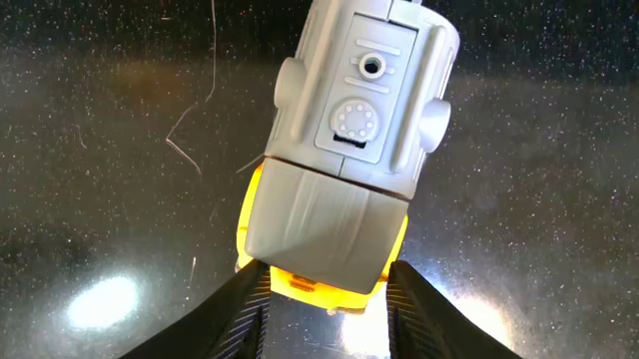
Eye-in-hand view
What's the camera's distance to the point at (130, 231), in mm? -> 155 mm.
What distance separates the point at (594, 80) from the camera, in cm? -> The point at (594, 80) sits about 14.9 cm away.
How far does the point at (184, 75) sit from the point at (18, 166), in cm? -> They're about 9.4 cm apart.
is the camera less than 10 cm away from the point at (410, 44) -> Yes.
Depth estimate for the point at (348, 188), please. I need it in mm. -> 83 mm from the camera.
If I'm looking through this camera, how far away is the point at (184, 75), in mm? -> That's 156 mm.
